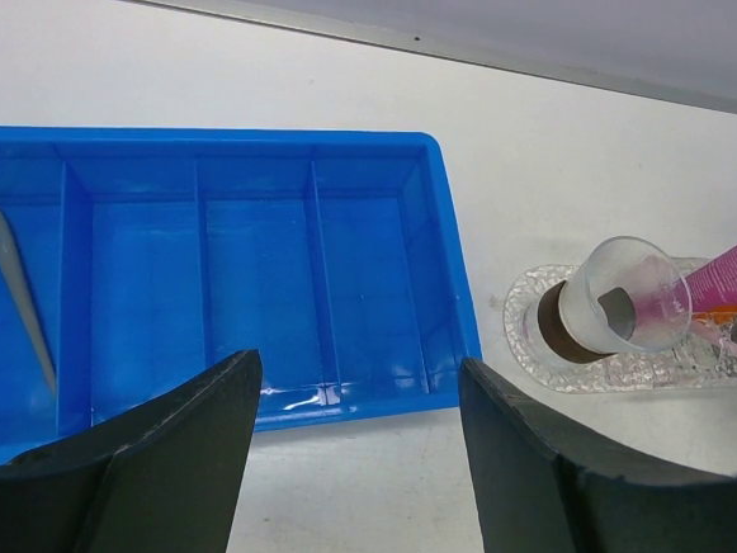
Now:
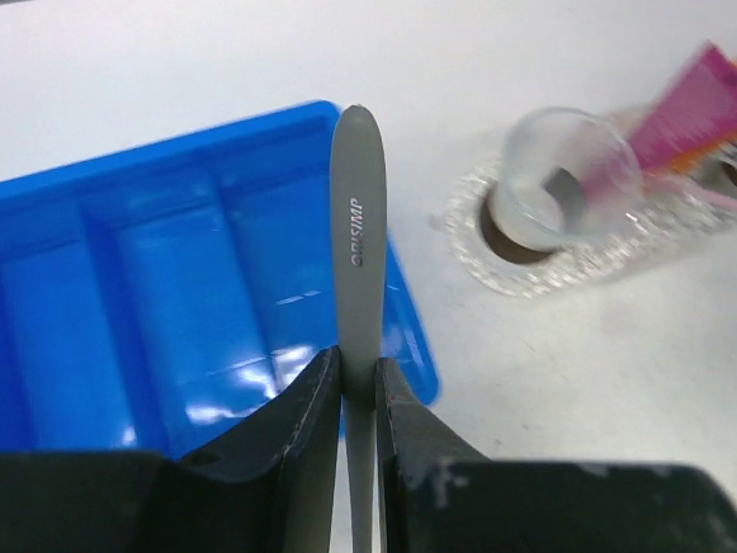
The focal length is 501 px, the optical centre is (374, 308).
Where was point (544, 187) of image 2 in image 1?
[600, 301]
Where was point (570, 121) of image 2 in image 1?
[643, 251]
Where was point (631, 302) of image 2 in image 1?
[644, 423]
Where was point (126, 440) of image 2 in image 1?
hidden
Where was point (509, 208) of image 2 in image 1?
[580, 304]
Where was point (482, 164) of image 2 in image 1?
[545, 266]
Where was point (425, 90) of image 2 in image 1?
[512, 191]
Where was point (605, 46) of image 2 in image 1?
[665, 202]
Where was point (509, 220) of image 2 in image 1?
[575, 315]
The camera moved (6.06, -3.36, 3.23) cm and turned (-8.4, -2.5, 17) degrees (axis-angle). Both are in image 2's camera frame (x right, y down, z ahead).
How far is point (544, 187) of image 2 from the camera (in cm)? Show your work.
Same point in image 1: (600, 301)
Lens distortion: small
Without the rotation = (600, 301) rotated by (8.4, 2.5, -17) degrees = (609, 154)
Disparity in x = 609 − 544 = 65 px
Pixels from centre = 609 − 374 = 235 px
Depth = (focal length × move right − pixels from centre × move ahead) ÷ disparity = (501 × 6.06 − 235 × 3.23) ÷ 65 = (3036.06 − 759.05) ÷ 65 = 2277.01 ÷ 65 = 35.0 cm
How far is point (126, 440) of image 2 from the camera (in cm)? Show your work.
Same point in image 1: hidden, so can't triangulate
Depth ≈ 33.3 cm
